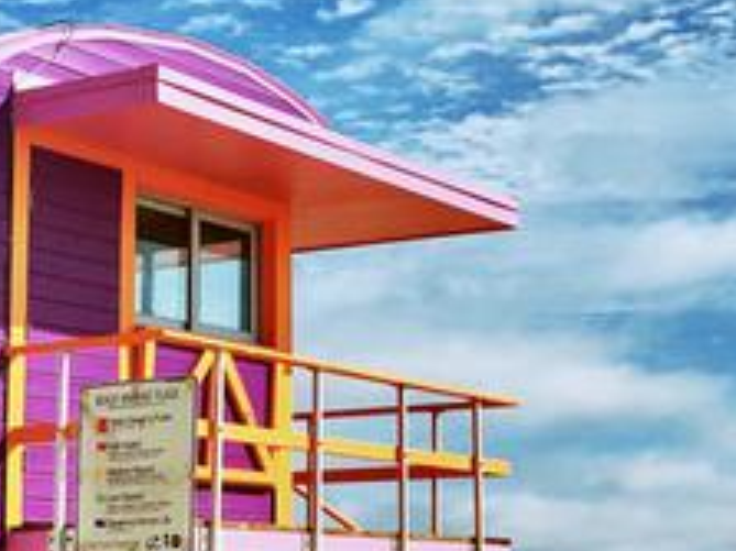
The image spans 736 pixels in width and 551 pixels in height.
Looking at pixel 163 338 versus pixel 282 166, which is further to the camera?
pixel 282 166

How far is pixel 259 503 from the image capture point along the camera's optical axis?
13289 mm

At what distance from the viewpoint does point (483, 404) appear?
14.1 m

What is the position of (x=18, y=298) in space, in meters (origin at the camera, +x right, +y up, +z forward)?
(-2.25, -0.15, 11.92)

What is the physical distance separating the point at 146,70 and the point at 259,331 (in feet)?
10.2

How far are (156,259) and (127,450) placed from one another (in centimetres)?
284

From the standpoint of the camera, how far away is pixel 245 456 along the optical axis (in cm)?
1343

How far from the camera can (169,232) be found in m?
13.5

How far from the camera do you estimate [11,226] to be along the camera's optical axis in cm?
1199

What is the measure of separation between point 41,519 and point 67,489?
0.47 metres

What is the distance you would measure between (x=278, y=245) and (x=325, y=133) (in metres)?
1.21

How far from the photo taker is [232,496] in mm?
12970

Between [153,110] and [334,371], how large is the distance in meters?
2.14

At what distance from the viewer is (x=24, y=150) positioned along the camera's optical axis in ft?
39.9

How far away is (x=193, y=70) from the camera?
44.8 feet

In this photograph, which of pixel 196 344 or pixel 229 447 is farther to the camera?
pixel 229 447

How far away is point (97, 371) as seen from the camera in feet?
41.2

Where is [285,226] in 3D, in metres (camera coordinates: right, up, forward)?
(-0.63, 0.38, 14.23)

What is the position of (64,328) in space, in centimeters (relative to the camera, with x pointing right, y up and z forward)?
(-202, -35, 1227)

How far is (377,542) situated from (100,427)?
2.66 meters
